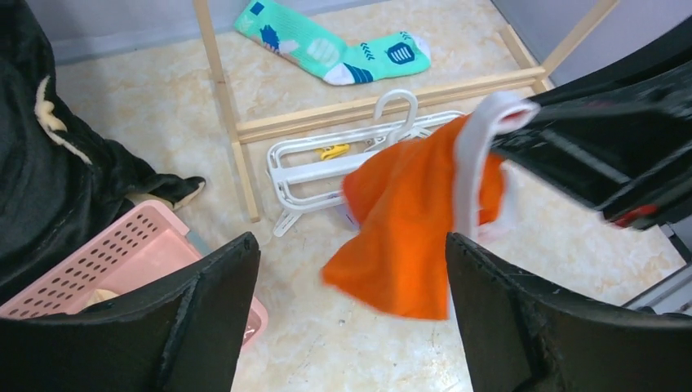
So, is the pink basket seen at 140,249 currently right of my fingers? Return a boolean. False
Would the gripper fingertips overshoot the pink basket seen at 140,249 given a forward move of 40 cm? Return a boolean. True
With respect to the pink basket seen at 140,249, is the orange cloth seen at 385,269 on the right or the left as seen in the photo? Right
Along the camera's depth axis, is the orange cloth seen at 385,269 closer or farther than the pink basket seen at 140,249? Closer
